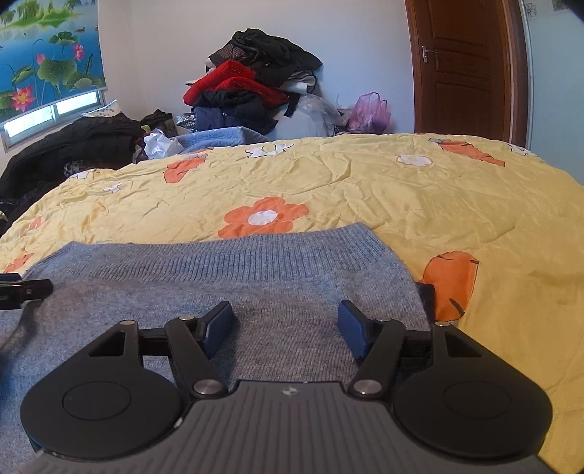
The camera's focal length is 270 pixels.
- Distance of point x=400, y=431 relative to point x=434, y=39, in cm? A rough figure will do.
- 240 cm
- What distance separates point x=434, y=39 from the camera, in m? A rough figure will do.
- 1.42 m
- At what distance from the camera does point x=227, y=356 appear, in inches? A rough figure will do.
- 5 in
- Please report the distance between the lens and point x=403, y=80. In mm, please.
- 1735 mm
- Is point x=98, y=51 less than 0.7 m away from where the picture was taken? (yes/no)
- no
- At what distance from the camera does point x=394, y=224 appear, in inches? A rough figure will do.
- 10 in
